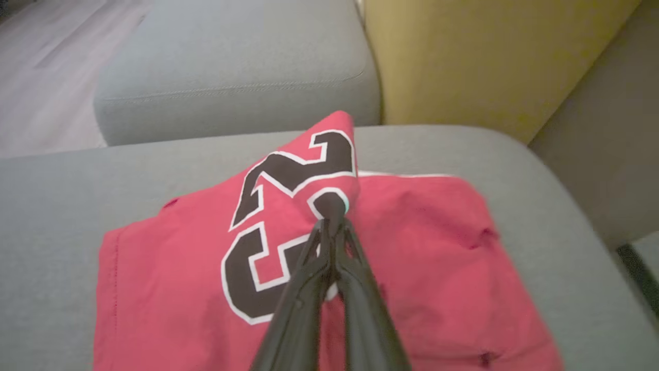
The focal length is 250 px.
### I'm wondering how far the surface at column 452, row 82 is from the surface at column 152, row 160. A rough figure will do.
42 cm

### The surface at column 452, row 82 is how far from the camera? A rough figure will do.
38 cm

### Give the depth of the surface at column 249, row 270 relative to the camera. A rough figure will do.
11 cm

